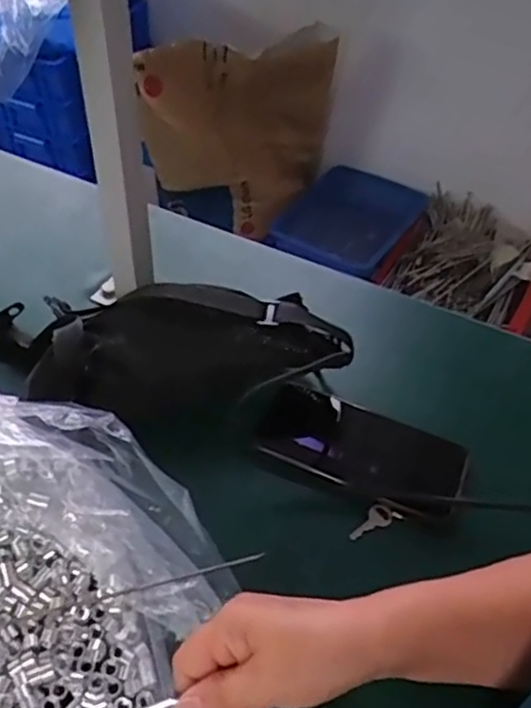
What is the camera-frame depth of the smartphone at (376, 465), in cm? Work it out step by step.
Edge pixels: (259, 441), (447, 516)
Real size across the view ≈ 16.6 cm
Size in the image = √((447 − 259)² + (516 − 441)²) = 202 px
Focal length ≈ 650 px
Distance from the camera = focal length × real size ÷ size in the image = 650 × 16.6 ÷ 202 = 53.4 cm
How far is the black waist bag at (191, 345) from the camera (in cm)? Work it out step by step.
Edge pixels: (41, 354), (354, 354)
Real size across the view ≈ 26.1 cm
Size in the image = 354 − 41 = 313 px
Distance from the camera = focal length × real size ÷ size in the image = 650 × 26.1 ÷ 313 = 54.2 cm
